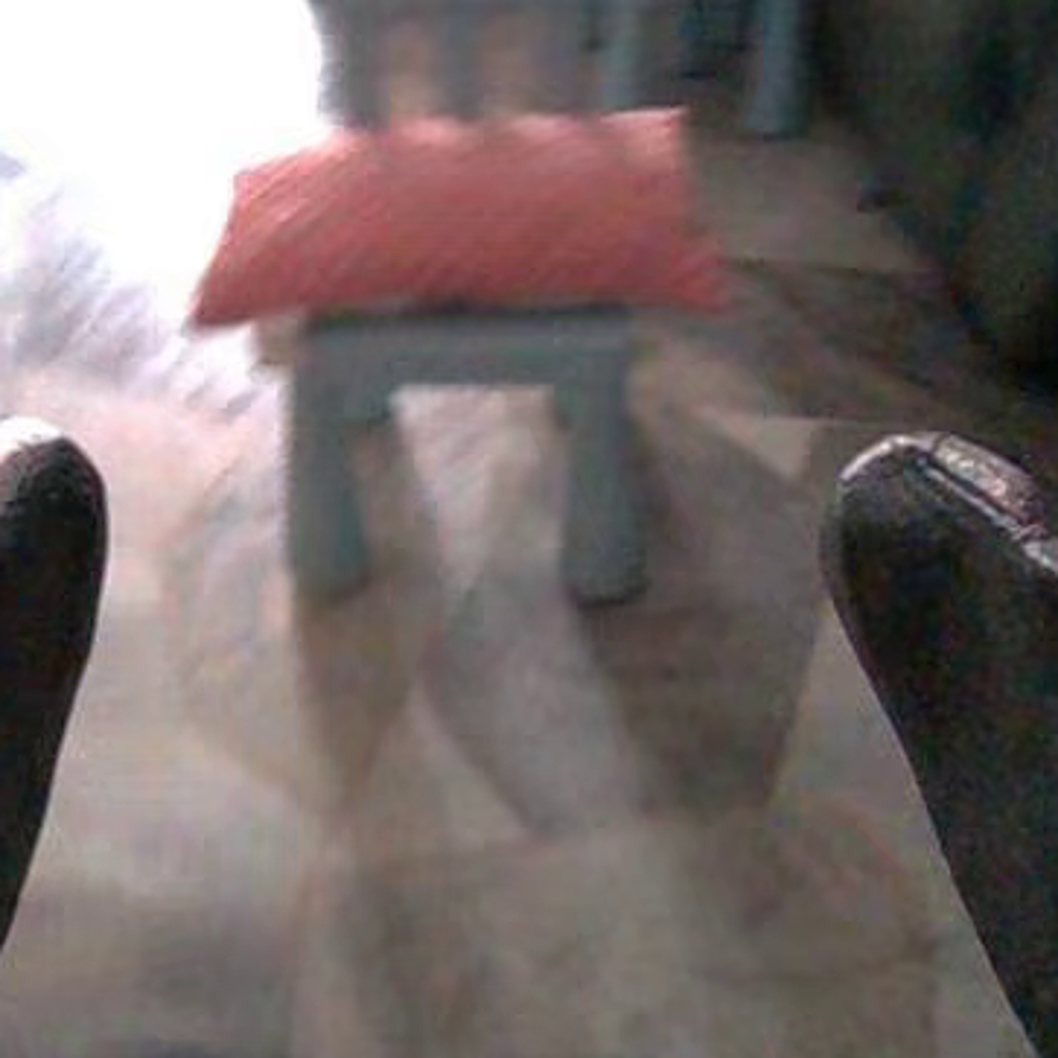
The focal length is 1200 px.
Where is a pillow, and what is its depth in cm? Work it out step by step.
Pixel: (464, 217)
Opposite edges: (225, 226), (694, 209)
Size in the image = sqrt((694 - 225)^2 + (226 - 209)^2) = 469 px
Real size ≈ 39.5 cm
Distance from the camera = focal length * real size / size in the image = 1200 * 39.5 / 469 = 101.1 cm
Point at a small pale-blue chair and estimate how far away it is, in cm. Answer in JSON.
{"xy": [464, 30], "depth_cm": 111.0}
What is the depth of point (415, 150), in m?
1.057
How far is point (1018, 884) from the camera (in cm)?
7.7
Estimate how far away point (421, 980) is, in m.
0.888
